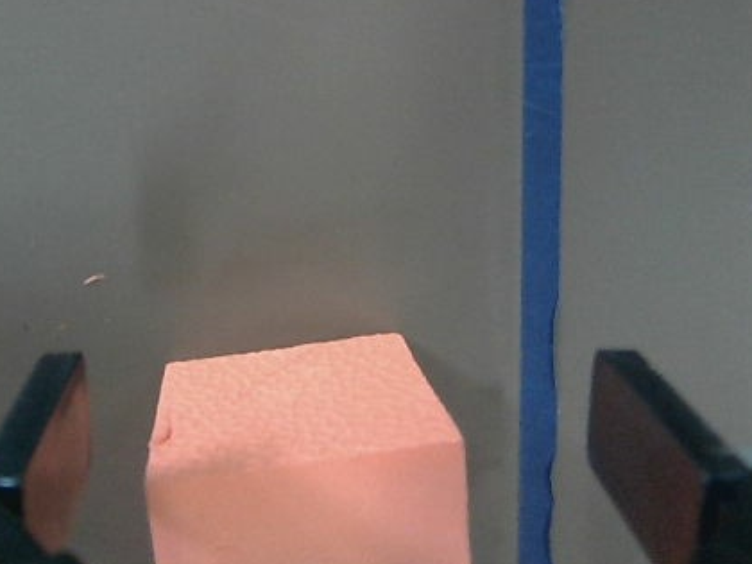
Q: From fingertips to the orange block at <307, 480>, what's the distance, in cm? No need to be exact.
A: 2 cm.
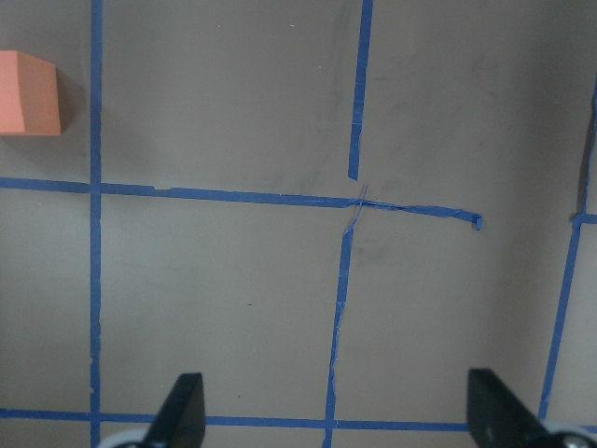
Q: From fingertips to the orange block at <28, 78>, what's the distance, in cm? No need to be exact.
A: 35 cm.
